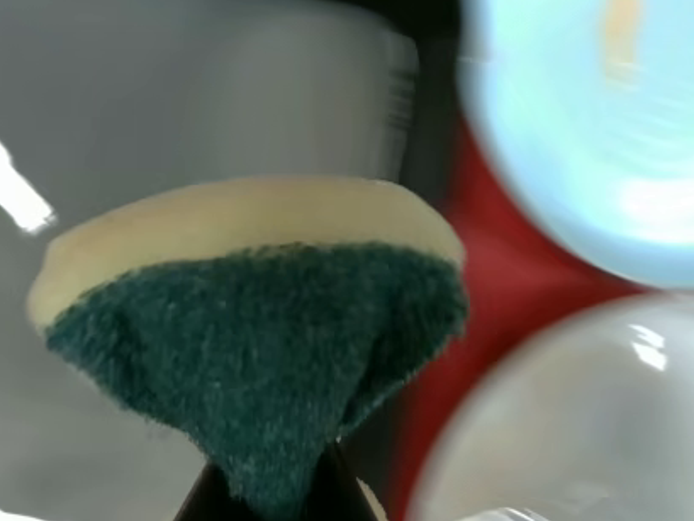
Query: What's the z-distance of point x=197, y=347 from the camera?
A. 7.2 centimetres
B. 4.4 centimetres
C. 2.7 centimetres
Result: A.
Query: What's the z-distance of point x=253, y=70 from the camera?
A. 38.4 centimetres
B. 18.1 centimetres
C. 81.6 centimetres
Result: B.
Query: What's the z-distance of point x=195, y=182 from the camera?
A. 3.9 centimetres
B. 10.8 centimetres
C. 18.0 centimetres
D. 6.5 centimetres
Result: C.
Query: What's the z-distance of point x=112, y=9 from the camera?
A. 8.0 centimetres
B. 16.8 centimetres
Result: B.
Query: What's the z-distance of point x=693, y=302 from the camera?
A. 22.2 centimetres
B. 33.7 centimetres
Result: A.
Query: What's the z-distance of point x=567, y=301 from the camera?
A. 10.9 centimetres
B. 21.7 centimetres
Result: B.
